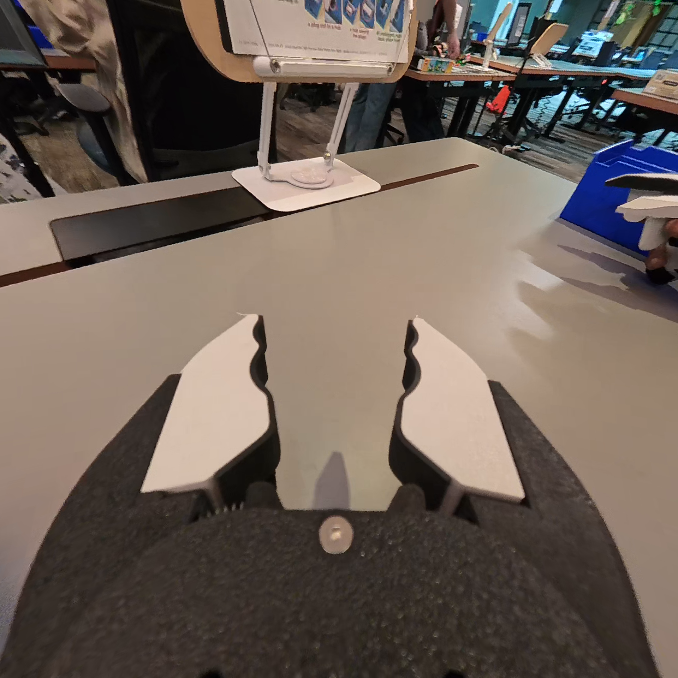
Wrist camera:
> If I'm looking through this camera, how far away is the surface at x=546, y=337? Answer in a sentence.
From the viewpoint of this photo, the surface at x=546, y=337 is 12.3 inches away.
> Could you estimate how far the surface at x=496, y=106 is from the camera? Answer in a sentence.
The surface at x=496, y=106 has a depth from the camera of 178.5 inches.
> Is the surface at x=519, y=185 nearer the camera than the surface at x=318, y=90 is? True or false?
True.
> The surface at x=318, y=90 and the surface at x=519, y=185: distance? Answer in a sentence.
Measured in 3D, the distance from the surface at x=318, y=90 to the surface at x=519, y=185 is 172.3 inches.
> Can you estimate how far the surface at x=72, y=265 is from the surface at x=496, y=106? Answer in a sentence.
The distance from the surface at x=496, y=106 to the surface at x=72, y=265 is 245.4 inches.
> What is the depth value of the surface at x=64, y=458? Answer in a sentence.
The photo places the surface at x=64, y=458 at a depth of 7.2 inches.
